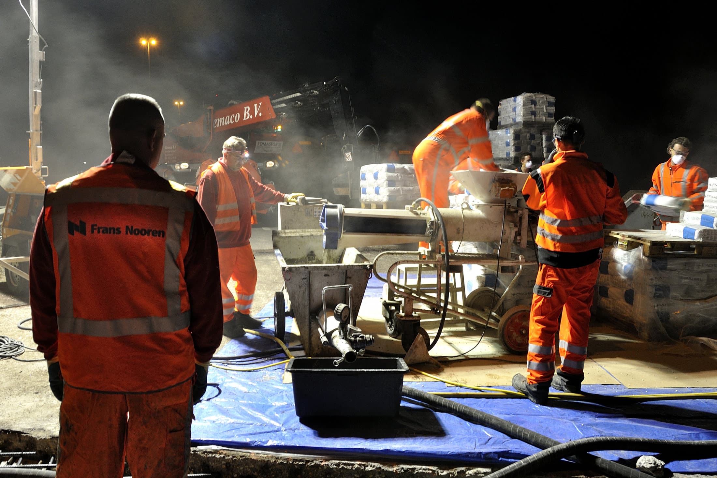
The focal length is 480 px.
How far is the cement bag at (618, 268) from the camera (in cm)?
474.2
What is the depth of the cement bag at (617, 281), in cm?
485.5
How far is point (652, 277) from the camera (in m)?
4.309
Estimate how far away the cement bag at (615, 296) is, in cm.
482.4
